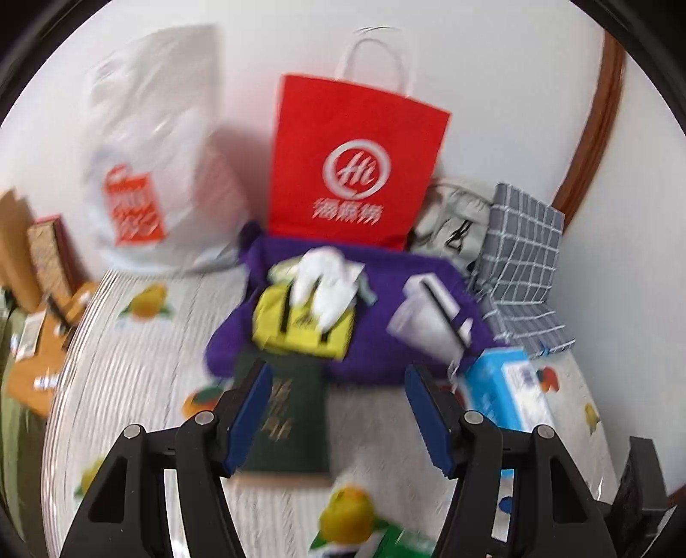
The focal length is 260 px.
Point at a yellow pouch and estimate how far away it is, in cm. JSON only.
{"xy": [282, 326], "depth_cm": 28.5}
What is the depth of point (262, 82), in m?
0.30
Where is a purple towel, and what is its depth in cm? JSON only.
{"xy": [377, 359], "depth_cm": 28.2}
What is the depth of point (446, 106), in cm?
35.5
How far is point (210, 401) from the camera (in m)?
0.23
